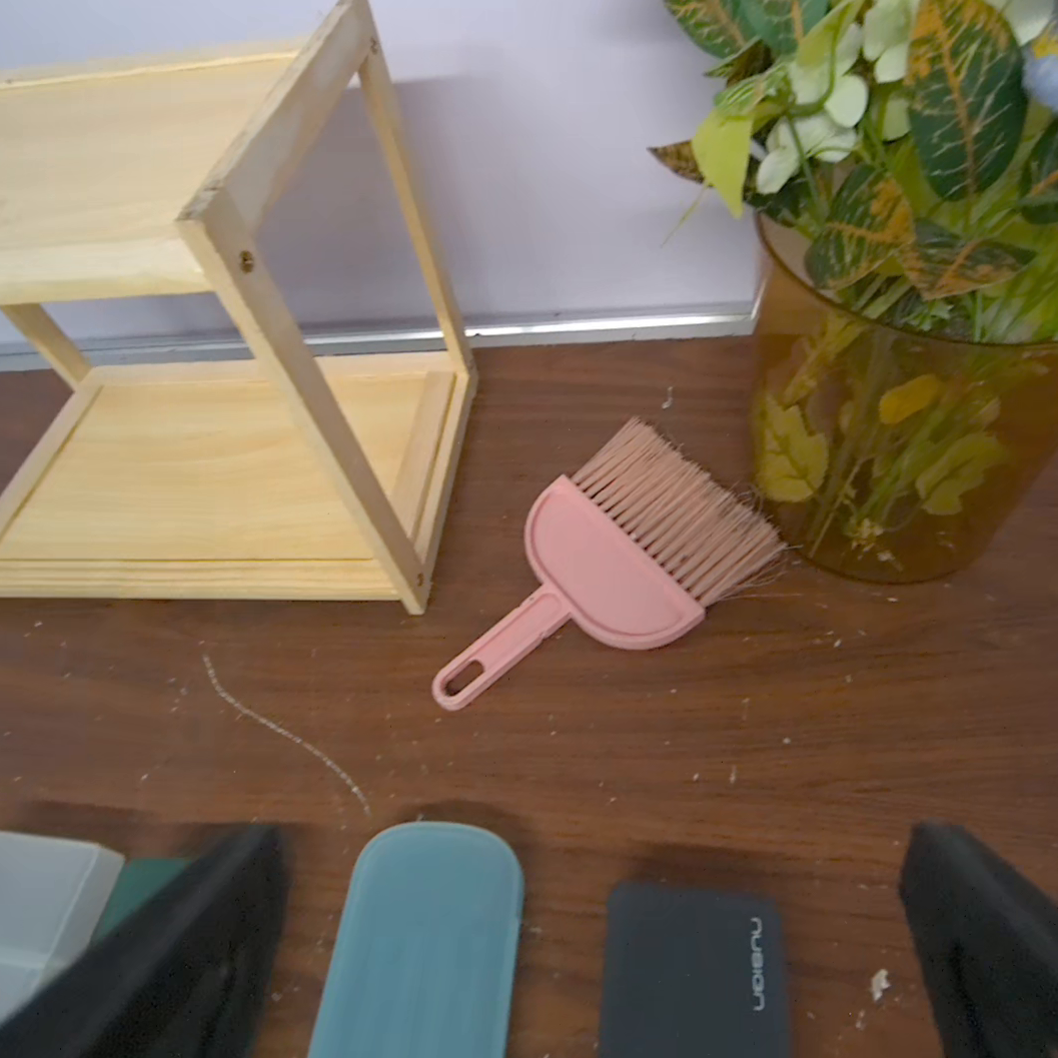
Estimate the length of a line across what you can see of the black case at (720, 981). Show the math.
Physical span ~ 6.9 cm
Edges: (603, 981), (788, 981)
Apparent span = 788 - 603 = 185 px
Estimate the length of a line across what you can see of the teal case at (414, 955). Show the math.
Physical span ~ 7.9 cm
Edges: (334, 945), (516, 969)
Apparent span = sqrt((516 - 334)**2 + (969 - 945)**2) = 184 px
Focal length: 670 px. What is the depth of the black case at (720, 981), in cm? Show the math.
Depth = focal length * physical span / apparent span = 670 * 6.9 / 185 = 25.0 cm
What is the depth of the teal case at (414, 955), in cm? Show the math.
Depth = focal length * physical span / apparent span = 670 * 7.9 / 184 = 28.8 cm
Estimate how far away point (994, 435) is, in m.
0.278
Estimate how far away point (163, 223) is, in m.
0.224
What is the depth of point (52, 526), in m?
0.423
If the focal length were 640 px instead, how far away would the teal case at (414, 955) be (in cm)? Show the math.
Depth = focal length * physical span / apparent span = 640 * 7.9 / 184 = 27.5 cm
